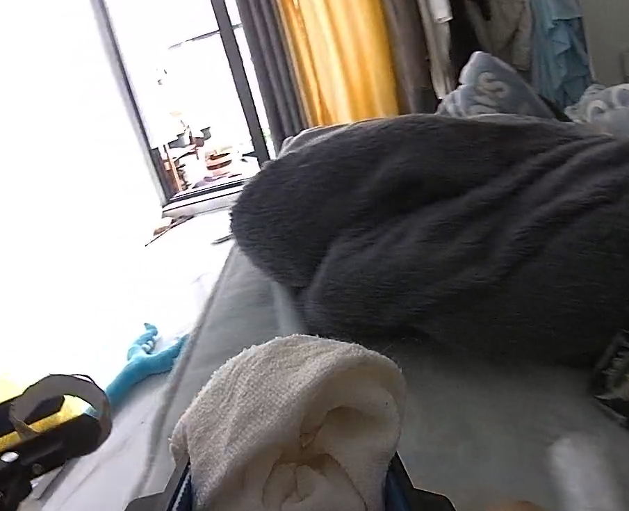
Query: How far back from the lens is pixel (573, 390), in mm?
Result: 246 millimetres
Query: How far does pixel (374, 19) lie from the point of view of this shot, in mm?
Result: 1710 millimetres
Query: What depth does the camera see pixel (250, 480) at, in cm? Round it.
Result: 9 centimetres
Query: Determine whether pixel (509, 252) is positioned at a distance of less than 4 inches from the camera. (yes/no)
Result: no
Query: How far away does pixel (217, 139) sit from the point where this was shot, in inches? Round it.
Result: 122 inches
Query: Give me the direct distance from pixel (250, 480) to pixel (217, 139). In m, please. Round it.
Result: 3.22 metres
